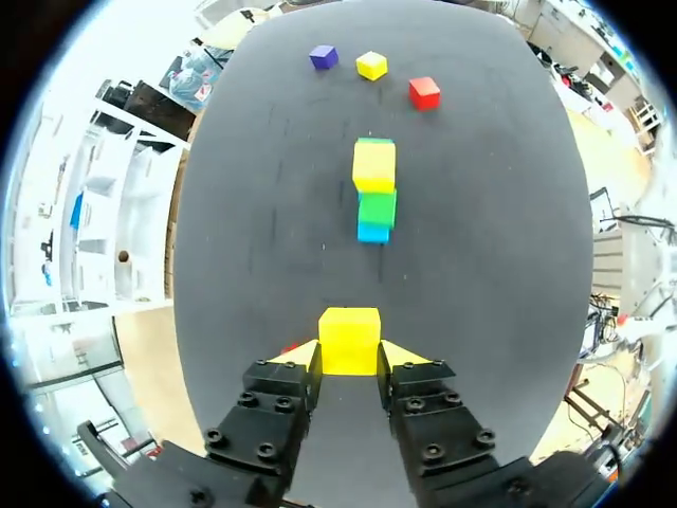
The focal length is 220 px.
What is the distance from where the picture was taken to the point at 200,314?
28.6 cm

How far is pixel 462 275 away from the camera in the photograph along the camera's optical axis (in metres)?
0.219

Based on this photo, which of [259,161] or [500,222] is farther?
[259,161]

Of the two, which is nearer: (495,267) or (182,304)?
(495,267)

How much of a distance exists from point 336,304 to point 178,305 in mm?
289

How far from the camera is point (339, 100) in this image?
24.9 cm

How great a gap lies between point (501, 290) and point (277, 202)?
288 millimetres

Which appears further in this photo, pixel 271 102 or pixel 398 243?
pixel 271 102

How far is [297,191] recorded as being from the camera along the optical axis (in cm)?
25.7

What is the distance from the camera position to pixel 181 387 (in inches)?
46.39

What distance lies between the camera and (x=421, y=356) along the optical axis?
0.225 meters

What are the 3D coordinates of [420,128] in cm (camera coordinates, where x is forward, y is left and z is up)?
(22.9, -8.8, 15.9)

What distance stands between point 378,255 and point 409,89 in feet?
0.712

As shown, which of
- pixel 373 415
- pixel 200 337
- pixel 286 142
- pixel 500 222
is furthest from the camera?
pixel 200 337

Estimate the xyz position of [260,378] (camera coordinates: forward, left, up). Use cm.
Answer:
(7.1, 3.3, -4.5)

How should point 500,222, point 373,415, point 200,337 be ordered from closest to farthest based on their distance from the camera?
point 500,222 < point 373,415 < point 200,337

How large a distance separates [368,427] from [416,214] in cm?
27.5

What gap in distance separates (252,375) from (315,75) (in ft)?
1.242

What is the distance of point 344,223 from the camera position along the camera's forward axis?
0.804 feet

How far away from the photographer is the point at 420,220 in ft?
0.751

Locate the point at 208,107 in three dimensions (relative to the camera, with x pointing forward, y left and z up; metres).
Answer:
(0.300, 0.277, 0.300)

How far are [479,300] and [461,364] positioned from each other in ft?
0.259

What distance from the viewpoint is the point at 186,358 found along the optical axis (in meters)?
0.296
